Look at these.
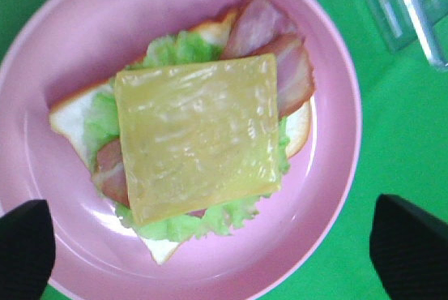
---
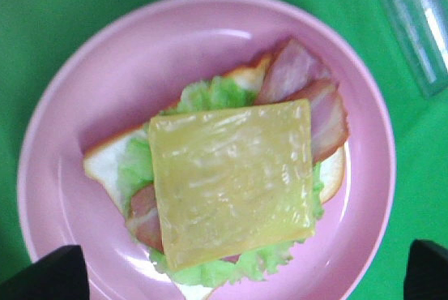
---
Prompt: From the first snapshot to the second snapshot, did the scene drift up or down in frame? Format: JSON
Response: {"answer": "down"}

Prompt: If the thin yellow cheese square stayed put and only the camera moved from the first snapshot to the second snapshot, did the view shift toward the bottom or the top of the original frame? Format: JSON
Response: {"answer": "the top"}

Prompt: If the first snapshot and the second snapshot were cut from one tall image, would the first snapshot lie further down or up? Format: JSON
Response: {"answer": "down"}

